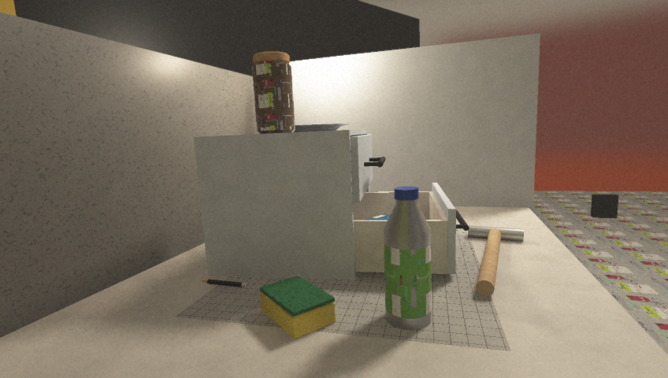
The distance from the camera to the hammer located at (491,253) exceeds that to the sponge located at (298,305) by 18.5 cm.
The scene depth at the pen located at (226,283) is 60.5 cm.
The camera sees the plate located at (318,127) at a depth of 73.0 cm.
The camera sees point (119,150) at a depth of 77.6 cm.
Measured from the camera, point (587,254) is 232.8 cm away.
